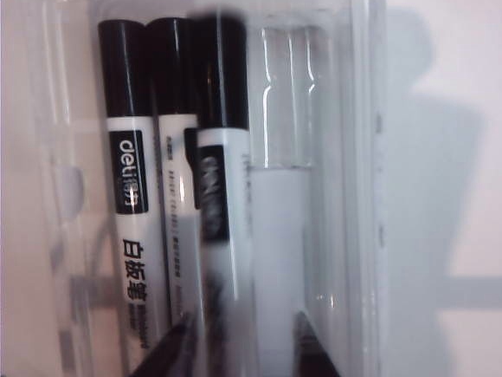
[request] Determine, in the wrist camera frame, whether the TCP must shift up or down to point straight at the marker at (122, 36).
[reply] up
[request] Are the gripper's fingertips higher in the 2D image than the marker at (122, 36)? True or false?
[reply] False.
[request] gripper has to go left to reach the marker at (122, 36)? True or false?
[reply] True.
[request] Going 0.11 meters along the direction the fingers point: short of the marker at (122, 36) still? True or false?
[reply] False.
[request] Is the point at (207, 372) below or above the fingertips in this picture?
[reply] Below.
